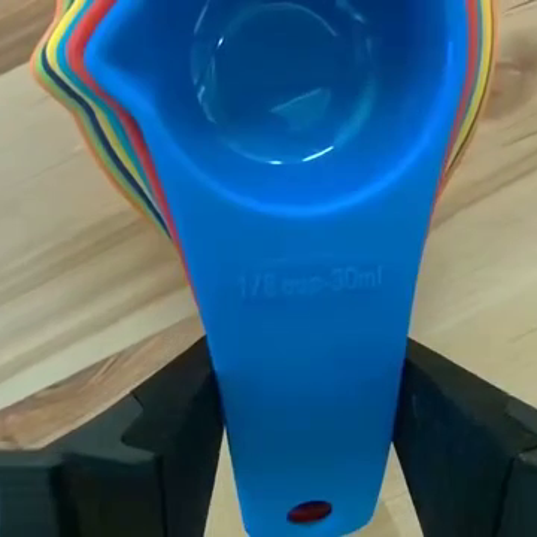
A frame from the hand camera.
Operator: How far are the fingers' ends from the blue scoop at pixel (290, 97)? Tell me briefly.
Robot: The distance separating the blue scoop at pixel (290, 97) from the fingertips is 0.057 meters.
